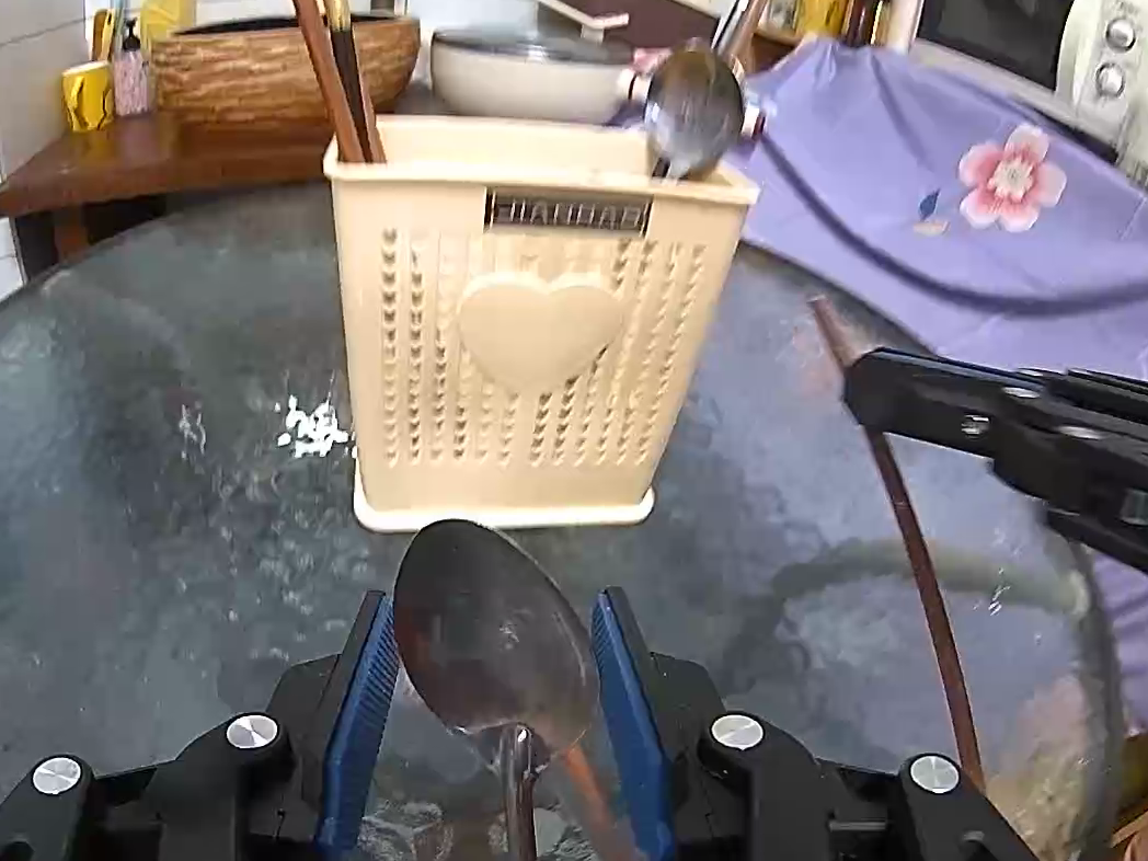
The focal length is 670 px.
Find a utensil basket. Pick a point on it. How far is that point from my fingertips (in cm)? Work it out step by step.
Where the fingertips would meet: pixel (497, 606), depth ≈ 13.1 cm
Utensil basket: pixel (537, 319), depth ≈ 22.5 cm
Forward = object depth - fingertip depth = 22.5 - 13.1 = 9.4 cm
Right of the fingertips ≈ 1.3 cm
Down from the fingertips ≈ -7.3 cm
Total distance = sqrt(forward^2 + right^2 + down^2) = sqrt(9.4^2 + 1.3^2 + (-7.3)^2) = 12.0 cm
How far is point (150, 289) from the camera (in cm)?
44.3
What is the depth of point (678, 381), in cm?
25.4
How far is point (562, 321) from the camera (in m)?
0.227
